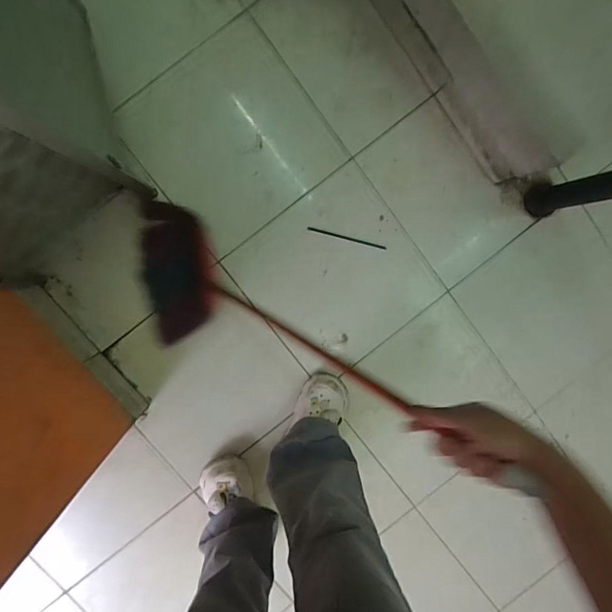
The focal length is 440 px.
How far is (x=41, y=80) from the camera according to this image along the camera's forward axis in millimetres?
545

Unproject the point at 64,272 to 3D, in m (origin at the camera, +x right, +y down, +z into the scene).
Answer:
(-0.531, -0.073, 0.961)

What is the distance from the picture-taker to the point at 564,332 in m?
1.134

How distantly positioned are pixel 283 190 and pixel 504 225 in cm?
55.1

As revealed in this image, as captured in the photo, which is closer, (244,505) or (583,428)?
(244,505)

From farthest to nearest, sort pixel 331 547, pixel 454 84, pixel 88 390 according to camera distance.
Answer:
1. pixel 454 84
2. pixel 88 390
3. pixel 331 547

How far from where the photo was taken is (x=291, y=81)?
3.054ft

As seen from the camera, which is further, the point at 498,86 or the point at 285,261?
the point at 285,261

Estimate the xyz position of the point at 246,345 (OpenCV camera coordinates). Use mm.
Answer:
(-142, 94, 1038)

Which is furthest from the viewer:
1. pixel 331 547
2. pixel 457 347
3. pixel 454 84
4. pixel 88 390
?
pixel 457 347

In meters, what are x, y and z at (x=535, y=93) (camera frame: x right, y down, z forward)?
(0.415, -0.384, 0.790)

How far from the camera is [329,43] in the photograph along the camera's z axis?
95.5cm

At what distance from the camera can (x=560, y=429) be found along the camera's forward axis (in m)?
1.145

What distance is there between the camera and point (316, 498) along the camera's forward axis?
2.438 ft

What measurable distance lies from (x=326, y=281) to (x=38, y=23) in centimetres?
68.3

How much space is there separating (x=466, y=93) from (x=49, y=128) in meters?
0.785

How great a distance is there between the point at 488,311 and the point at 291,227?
0.554m

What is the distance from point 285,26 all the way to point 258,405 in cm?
86.3

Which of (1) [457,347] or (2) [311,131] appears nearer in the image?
(2) [311,131]

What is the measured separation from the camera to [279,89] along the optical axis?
3.054 feet

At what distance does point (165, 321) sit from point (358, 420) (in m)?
0.528

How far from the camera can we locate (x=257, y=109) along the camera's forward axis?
3.064 feet

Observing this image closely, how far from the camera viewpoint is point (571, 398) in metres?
1.141
